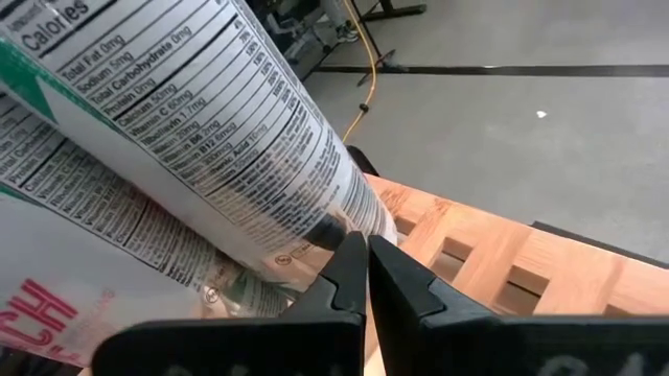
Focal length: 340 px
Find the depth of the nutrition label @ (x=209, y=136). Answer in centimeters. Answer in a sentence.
The depth of the nutrition label @ (x=209, y=136) is 7.9 centimeters.
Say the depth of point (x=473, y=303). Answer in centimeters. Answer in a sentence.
Looking through the camera, point (x=473, y=303) is about 6.3 centimeters away.
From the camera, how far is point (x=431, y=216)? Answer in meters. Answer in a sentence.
The depth of point (x=431, y=216) is 0.144 meters.
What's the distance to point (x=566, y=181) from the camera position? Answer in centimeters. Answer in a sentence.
The z-distance from the camera to point (x=566, y=181) is 120.1 centimeters.
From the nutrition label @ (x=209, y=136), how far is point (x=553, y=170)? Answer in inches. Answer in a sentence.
Measured in 3D, the distance from the nutrition label @ (x=209, y=136) to point (x=553, y=170) is 56.5 inches.
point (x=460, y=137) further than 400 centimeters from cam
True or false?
false
